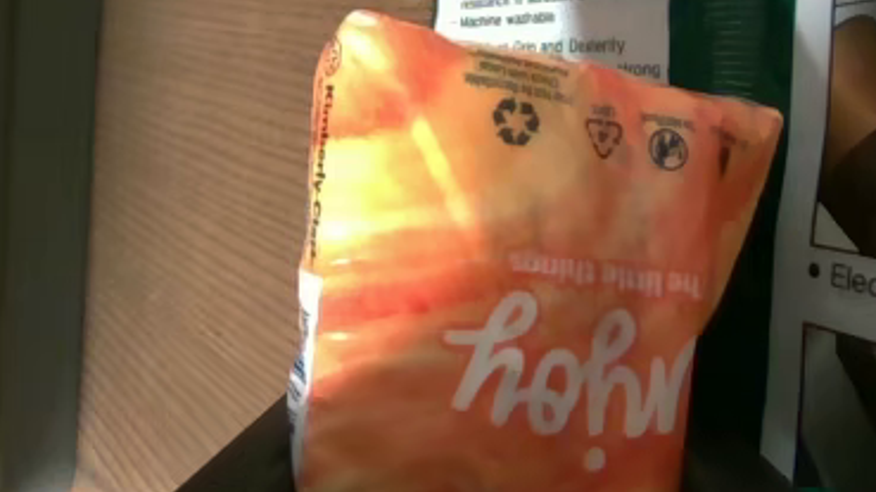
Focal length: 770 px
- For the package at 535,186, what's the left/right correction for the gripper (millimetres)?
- right by 6 millimetres
